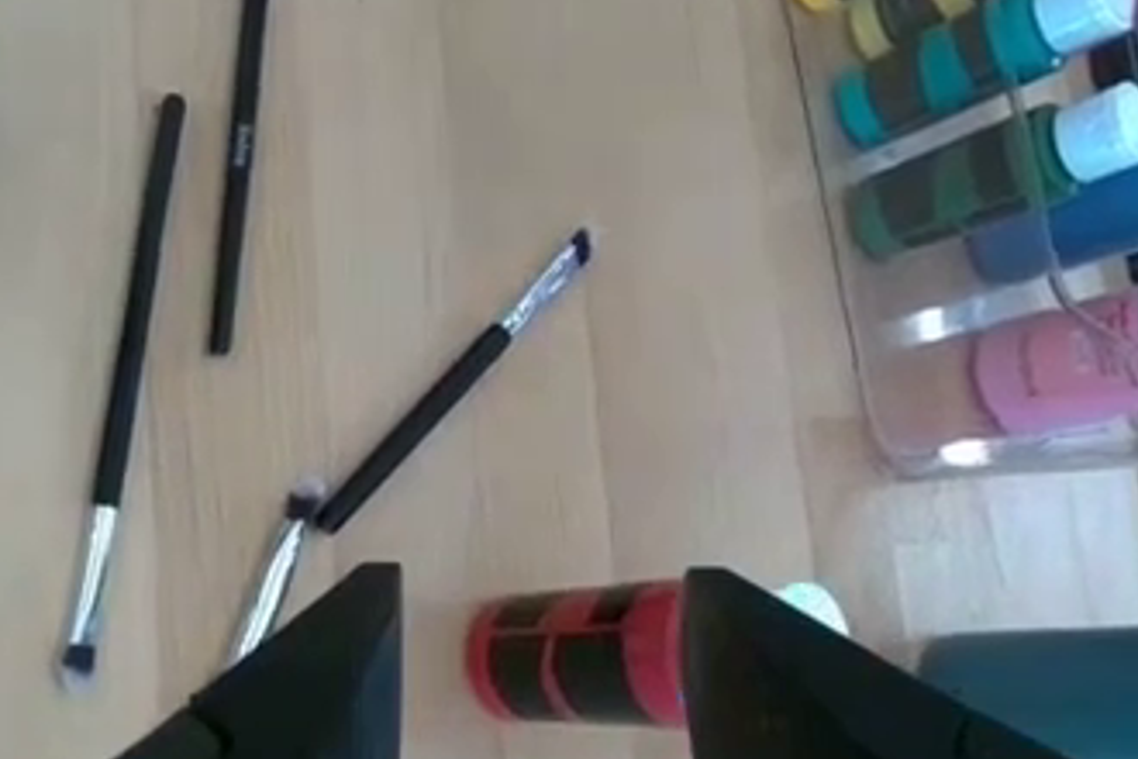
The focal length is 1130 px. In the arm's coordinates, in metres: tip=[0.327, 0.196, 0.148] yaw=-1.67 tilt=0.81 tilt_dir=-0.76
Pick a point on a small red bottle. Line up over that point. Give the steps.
Small red bottle: pixel (577, 657)
Where the gripper would land: (94, 664)
Error right in the image ≈ 0.102 m
Error up in the image ≈ 0.002 m
Image right, in the arm's axes = (cos(yaw), sin(yaw)) = (cos(-1.67), sin(-1.67)) = (-0.099, -0.995)
Image up, in the arm's axes = (-sin(yaw), cos(yaw)) = (0.995, -0.099)
Move = error right · image right + error up · image up = 0.102 · (-0.099, -0.995) + 0.002 · (0.995, -0.099) = (-0.008, -0.102) m
New position = tip + move = (0.327, 0.196) + (-0.008, -0.102) = (0.319, 0.094) m
Length of the move = √((-0.008)² + (-0.102)²) = 0.102 m
Already lined up (within 0.02 m)? 0.102 ≥ 0.02, so no
